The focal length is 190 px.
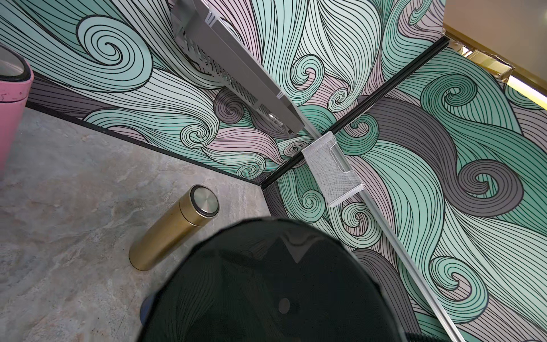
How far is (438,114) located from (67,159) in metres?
1.089

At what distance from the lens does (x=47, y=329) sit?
0.275m

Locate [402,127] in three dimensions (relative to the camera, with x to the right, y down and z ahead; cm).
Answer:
(51.7, -17.1, 74.2)

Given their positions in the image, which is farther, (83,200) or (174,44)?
(174,44)

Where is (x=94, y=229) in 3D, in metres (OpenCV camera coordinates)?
(-0.349, 0.103, 0.379)

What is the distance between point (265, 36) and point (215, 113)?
0.879 feet

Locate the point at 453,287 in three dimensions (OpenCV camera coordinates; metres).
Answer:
(0.559, 0.322, 0.579)

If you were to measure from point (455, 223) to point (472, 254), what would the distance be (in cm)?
9.0

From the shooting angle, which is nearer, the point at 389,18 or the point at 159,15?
the point at 159,15

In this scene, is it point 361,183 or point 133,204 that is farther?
point 361,183

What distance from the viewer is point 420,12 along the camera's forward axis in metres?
0.611

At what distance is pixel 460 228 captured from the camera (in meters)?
0.595

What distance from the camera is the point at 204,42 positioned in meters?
0.330

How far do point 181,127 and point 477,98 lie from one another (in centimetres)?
98.3

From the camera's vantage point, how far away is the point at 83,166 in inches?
16.77

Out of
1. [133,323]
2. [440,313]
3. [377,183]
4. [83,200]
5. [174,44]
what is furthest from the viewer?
[377,183]

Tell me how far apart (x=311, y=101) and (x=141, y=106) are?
566 mm

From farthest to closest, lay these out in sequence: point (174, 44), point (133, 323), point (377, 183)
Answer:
point (377, 183) → point (174, 44) → point (133, 323)

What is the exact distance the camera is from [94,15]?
373 mm

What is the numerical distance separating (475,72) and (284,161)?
2.505 ft

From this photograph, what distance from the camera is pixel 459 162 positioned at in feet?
2.059

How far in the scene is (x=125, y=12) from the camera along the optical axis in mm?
385

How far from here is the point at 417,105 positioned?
0.728 meters
